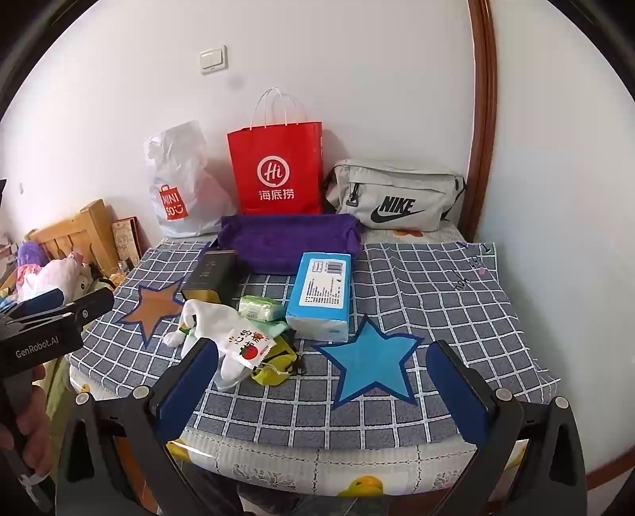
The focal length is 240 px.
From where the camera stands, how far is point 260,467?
215 millimetres

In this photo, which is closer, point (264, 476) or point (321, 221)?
point (264, 476)

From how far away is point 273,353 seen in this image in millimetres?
325

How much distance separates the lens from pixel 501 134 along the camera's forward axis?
480 millimetres

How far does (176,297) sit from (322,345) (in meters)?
0.325

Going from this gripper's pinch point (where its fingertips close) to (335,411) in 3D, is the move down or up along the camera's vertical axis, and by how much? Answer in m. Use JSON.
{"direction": "down", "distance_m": 0.143}

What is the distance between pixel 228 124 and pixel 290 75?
0.778 feet

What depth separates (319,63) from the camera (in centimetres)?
49.8

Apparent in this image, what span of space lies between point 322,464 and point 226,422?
0.436 feet

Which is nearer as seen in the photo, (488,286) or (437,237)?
(488,286)

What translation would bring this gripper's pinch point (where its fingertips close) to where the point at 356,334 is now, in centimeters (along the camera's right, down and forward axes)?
(5.2, 6.4, 24.6)

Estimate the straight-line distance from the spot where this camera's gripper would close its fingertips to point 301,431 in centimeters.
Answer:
20.4

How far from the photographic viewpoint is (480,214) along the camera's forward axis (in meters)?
0.677

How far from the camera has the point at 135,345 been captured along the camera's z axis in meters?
0.342

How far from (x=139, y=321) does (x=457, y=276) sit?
0.683m

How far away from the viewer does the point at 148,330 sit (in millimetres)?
373

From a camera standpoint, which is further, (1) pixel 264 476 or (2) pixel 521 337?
(2) pixel 521 337

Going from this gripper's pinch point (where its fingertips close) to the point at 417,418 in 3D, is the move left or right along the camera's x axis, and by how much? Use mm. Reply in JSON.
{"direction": "right", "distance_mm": 121}

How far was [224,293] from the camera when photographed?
40.6 centimetres

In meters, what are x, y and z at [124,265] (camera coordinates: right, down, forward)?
(-0.809, -0.018, 0.754)

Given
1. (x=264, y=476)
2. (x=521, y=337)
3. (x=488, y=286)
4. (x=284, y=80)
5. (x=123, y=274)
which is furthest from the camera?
(x=123, y=274)

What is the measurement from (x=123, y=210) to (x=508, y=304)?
1.342 m

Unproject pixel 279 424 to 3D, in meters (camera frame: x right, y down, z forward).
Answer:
(-0.054, 0.193, 0.260)

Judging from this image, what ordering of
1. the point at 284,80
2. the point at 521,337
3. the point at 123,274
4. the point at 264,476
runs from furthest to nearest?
the point at 123,274, the point at 284,80, the point at 521,337, the point at 264,476

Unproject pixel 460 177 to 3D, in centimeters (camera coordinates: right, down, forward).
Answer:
(43.2, -29.2, 64.2)

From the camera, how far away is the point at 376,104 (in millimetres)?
566

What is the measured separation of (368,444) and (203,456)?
0.210 metres
